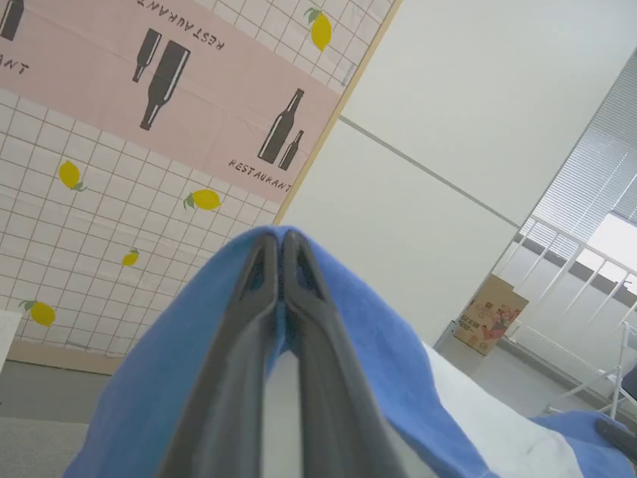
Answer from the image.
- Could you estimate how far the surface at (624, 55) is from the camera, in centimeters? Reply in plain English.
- Measured from the camera, the surface at (624, 55) is 152.7 centimeters away.
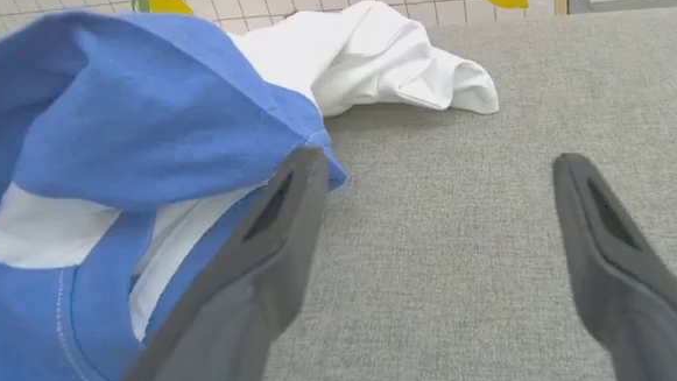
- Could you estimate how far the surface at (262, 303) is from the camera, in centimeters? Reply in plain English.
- Measured from the camera, the surface at (262, 303) is 8.1 centimeters away.
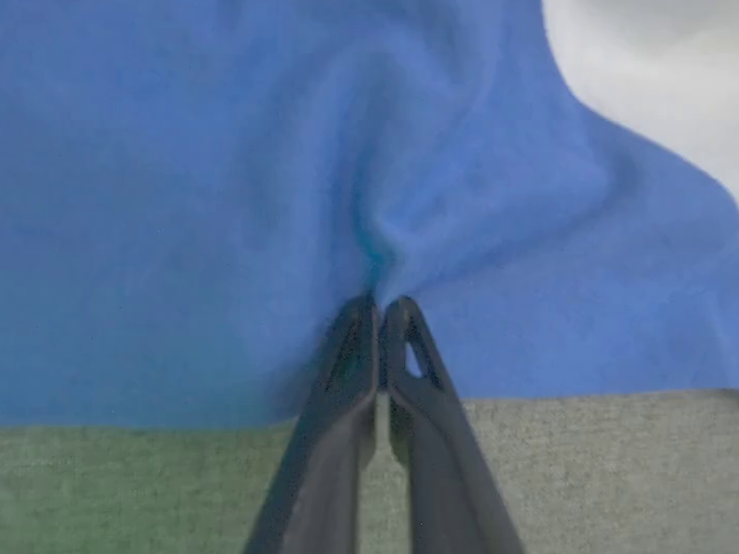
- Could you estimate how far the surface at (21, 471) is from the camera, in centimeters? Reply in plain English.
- Measured from the camera, the surface at (21, 471) is 8.5 centimeters away.
